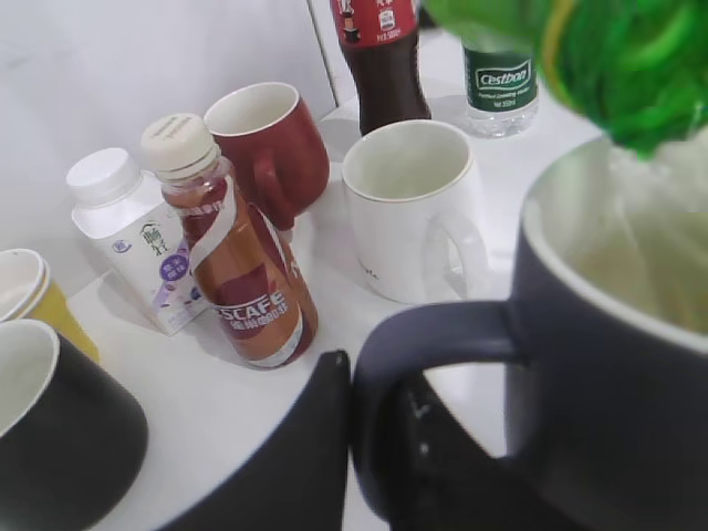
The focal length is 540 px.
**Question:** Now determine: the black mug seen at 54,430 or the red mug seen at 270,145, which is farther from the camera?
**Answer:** The red mug.

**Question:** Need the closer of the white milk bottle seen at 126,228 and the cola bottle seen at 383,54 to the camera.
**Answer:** The white milk bottle.

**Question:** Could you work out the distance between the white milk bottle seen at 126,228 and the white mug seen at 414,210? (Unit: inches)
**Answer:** 6.8in.

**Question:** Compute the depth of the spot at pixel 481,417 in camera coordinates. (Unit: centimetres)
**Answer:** 28.7cm.

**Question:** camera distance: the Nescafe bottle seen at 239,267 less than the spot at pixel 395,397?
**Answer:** No.

